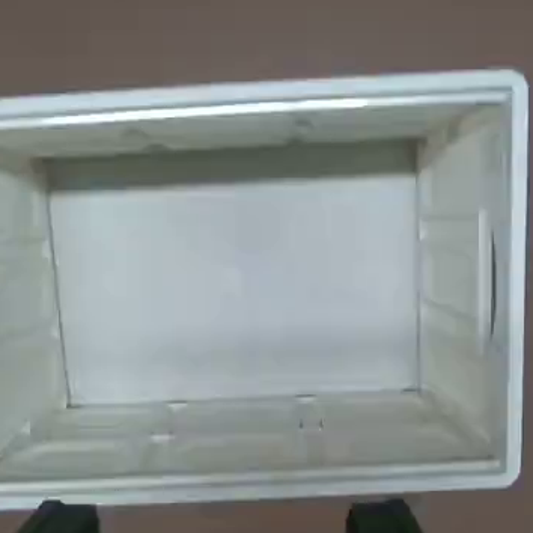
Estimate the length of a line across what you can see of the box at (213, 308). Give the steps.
Physical size ≈ 27.9 cm
Endpoints: (203, 86), (223, 498)
Size in the image = √((223 − 203)² + (498 − 86)²) = 412 px
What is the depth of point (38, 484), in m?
0.42
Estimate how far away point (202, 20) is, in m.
0.57
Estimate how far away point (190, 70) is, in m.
0.58
